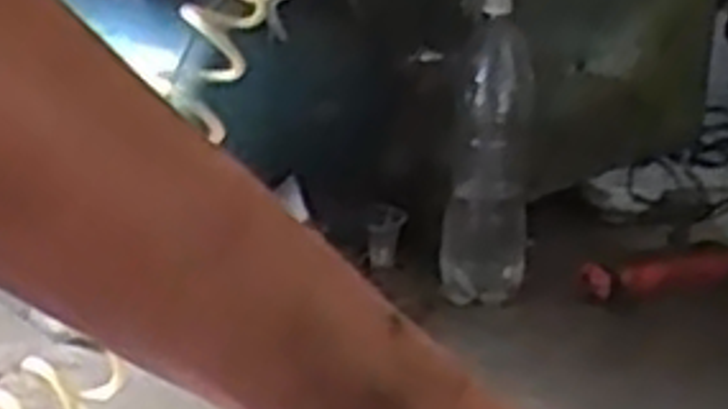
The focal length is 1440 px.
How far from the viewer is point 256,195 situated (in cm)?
35.8

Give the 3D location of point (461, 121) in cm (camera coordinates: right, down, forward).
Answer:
(9.5, -8.2, 140.6)

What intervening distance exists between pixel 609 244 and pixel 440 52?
1.093 feet

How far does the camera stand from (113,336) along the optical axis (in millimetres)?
353

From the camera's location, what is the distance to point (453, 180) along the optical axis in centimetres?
144.0

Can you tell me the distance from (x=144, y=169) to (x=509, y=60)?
113.5 cm

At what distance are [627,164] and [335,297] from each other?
1.409 m

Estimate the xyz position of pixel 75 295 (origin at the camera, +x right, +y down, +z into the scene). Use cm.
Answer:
(-6.9, 2.2, 35.0)

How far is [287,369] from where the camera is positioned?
1.168ft

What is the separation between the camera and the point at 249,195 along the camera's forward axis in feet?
1.170

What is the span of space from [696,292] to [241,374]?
1.246 metres

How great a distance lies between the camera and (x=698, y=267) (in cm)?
157.7

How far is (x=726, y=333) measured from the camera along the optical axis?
152.9 centimetres

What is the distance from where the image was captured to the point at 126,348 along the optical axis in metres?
0.354

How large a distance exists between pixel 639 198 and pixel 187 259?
1.473m

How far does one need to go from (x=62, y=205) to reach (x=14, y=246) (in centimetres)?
1.5

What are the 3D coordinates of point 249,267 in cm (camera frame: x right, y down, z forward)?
(-2.8, 1.5, 35.3)

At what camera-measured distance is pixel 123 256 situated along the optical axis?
34.9 cm
